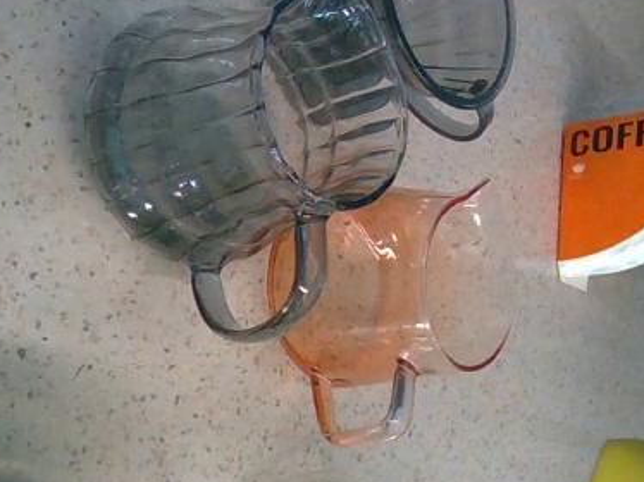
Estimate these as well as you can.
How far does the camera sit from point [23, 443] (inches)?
9.3 inches.
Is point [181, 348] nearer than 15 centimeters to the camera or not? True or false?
False.
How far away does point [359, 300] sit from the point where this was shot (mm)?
291 millimeters.
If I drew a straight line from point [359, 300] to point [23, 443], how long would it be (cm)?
14.5 centimeters.
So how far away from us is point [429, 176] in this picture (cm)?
43.1 centimeters.
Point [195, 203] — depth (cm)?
23.9 centimeters.
